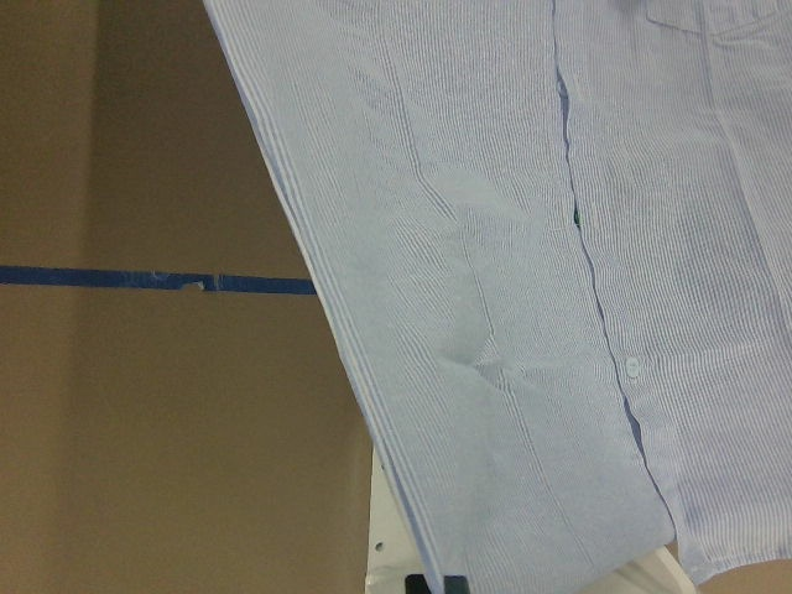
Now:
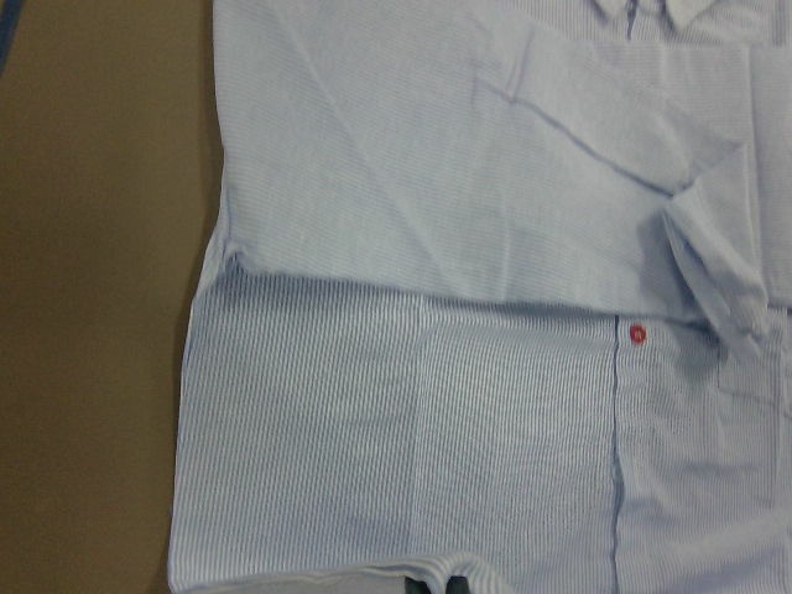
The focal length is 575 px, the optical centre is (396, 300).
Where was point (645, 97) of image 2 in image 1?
out of view
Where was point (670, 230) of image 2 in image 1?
out of view
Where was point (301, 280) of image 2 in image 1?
out of view
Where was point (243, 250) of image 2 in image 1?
out of view
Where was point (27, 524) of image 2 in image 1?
[38, 173]
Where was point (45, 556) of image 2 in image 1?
[61, 202]
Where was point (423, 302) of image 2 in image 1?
out of view
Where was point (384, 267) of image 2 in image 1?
out of view
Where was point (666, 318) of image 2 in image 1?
out of view
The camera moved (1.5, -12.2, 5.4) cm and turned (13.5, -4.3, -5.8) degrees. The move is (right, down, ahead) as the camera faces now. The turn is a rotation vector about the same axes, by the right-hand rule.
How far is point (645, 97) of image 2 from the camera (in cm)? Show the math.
In image 1: out of view, so can't triangulate
Depth ~ 39.4 cm
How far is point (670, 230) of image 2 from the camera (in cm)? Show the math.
In image 1: out of view, so can't triangulate
Depth ~ 37.8 cm
